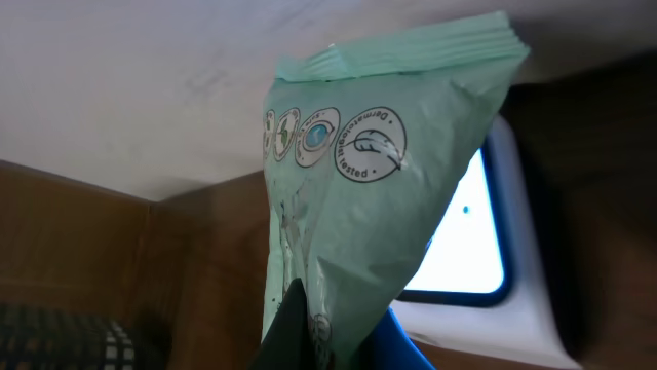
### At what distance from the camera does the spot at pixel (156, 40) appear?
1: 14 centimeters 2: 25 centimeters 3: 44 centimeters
2

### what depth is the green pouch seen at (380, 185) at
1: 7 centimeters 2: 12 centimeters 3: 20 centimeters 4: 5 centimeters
1

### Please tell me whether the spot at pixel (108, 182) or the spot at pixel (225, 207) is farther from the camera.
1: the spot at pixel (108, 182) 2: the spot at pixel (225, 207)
1

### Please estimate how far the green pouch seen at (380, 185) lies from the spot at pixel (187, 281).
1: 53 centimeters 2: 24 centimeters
1

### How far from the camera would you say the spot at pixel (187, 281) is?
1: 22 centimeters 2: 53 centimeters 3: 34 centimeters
2

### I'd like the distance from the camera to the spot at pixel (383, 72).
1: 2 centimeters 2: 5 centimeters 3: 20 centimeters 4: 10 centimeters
4

